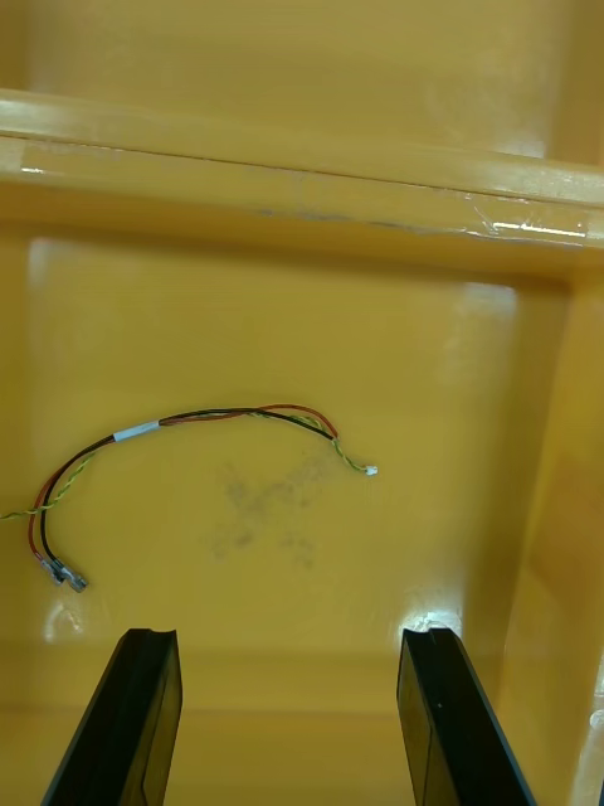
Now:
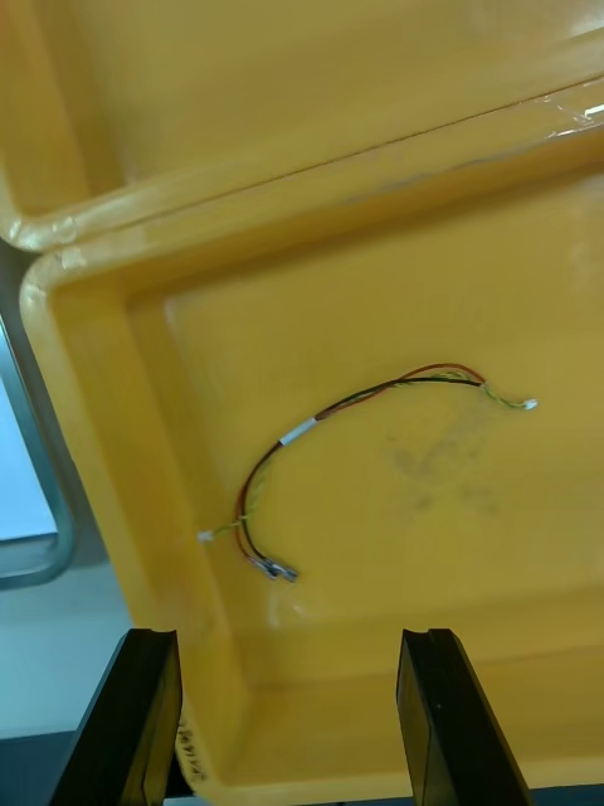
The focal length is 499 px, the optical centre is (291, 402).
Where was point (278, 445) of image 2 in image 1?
[110, 439]
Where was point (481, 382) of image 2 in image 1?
[334, 436]
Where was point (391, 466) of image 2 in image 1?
[223, 495]
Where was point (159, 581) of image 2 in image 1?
out of view
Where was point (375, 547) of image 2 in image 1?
[181, 573]
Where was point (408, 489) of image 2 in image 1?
[232, 522]
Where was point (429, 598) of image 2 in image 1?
[220, 639]
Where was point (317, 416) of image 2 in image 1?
[162, 421]
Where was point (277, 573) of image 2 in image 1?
[64, 578]
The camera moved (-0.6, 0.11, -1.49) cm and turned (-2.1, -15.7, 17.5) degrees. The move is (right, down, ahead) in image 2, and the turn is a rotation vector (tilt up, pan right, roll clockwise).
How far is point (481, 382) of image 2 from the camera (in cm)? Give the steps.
Same point in image 1: (334, 436)
Lens distortion: small
With the camera's turn undone = (334, 436) rotated by (2.1, 15.7, -17.5) degrees = (483, 382)
Shift in x = 483 - 481 = 2 px, too small to triangulate
Depth by eye ≈ 26.5 cm
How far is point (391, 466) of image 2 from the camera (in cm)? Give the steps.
Same point in image 1: (223, 495)
Lens distortion: small
With the camera's turn undone = (223, 495) rotated by (2.1, 15.7, -17.5) degrees = (387, 472)
Shift in y = 472 - 466 = 6 px, too small to triangulate
Depth by eye ≈ 28.1 cm
